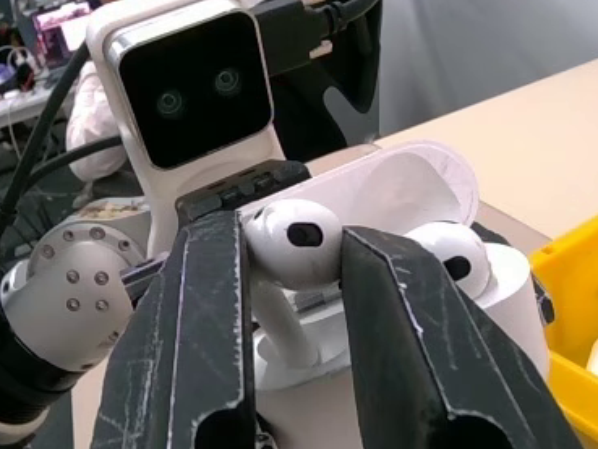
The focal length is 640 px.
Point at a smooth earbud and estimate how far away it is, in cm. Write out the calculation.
Position in the image: (451, 242)
Opposite edges: (430, 224), (488, 280)
Size in the image = sqrt((488 - 430)^2 + (280 - 224)^2) = 81 px
Actual size: about 1.5 cm
Distance = focal length * actual size / size in the image = 640 * 1.5 / 81 = 11.9 cm
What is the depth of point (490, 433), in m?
0.060
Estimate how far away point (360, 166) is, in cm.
12.4
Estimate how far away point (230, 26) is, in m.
0.177
